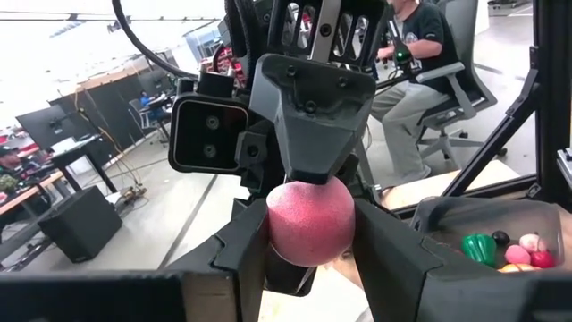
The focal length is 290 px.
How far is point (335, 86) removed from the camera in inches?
5.58

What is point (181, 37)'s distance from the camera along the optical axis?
18.500ft

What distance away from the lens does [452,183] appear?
0.533 m

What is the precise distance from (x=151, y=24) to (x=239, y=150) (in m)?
6.541

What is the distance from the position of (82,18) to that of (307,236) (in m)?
6.359

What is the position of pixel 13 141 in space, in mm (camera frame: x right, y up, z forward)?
(-3616, 287, 3784)

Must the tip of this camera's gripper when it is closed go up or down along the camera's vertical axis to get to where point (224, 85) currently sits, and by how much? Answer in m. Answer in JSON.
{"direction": "up", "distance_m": 0.069}

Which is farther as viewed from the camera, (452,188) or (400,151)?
(400,151)

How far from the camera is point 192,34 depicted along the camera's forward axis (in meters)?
5.637

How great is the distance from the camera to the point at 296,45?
0.174 metres

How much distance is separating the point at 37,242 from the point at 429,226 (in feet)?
14.475

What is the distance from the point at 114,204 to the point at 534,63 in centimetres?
475.9

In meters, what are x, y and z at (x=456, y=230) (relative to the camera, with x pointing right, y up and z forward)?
(0.315, -0.125, 0.537)

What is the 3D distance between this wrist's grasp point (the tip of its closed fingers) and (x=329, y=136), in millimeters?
31

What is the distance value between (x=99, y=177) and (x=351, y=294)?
5101 mm

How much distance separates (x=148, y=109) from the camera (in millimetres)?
5810

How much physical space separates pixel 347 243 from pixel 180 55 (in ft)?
21.229

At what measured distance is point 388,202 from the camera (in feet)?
2.303

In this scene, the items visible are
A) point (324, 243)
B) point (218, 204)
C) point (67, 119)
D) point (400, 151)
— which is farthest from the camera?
point (67, 119)

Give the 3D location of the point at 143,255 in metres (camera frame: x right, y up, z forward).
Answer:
(-1.433, -0.911, 2.856)

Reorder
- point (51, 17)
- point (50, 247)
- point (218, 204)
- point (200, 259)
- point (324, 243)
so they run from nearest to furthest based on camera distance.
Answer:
point (200, 259)
point (324, 243)
point (218, 204)
point (50, 247)
point (51, 17)

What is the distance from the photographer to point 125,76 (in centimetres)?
554.7

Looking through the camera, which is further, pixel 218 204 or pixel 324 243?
pixel 218 204

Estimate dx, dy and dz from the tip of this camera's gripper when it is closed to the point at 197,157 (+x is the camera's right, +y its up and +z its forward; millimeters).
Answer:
(-66, 23, 70)

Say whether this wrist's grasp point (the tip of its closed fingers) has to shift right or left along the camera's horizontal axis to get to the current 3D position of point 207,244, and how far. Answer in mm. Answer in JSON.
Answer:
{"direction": "left", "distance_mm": 29}

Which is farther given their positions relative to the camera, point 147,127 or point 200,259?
point 147,127

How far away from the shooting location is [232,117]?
0.181 m
